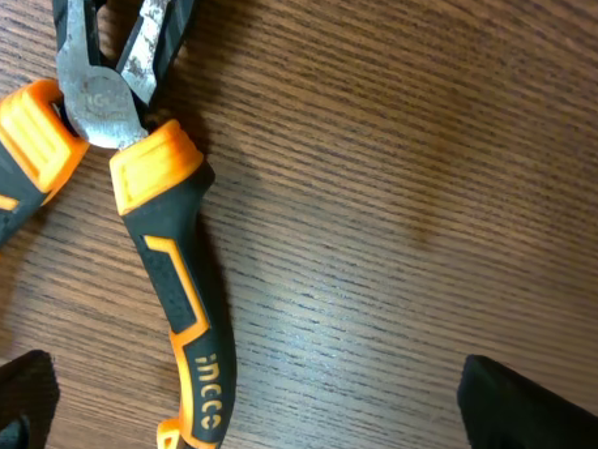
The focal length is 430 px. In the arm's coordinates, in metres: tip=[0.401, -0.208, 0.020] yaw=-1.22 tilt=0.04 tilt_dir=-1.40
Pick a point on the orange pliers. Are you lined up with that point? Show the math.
Orange pliers: pixel (165, 234)
Going straight down, the gripper lands at: (254, 297)
Offset right in the picture: about -0.020 m
Offset up in the picture: about 0.030 m
Picture right, in the arm's axes = (cos(yaw), sin(yaw)) = (cos(-1.22), sin(-1.22)) = (0.344, -0.939)
Picture up, in the arm's axes = (-sin(yaw), cos(yaw)) = (0.939, 0.344)
Move = offset right * picture right + offset up * picture up = -0.020 * (0.344, -0.939) + 0.030 * (0.939, 0.344) = (0.021, 0.029) m
Goal = tip + move = (0.401, -0.208) + (0.021, 0.029) = (0.422, -0.179) m
Distance to move = sqrt(0.021^2 + 0.029^2) = 0.036 m
Lined up (within 0.02 m)? 0.036 >= 0.02, so no
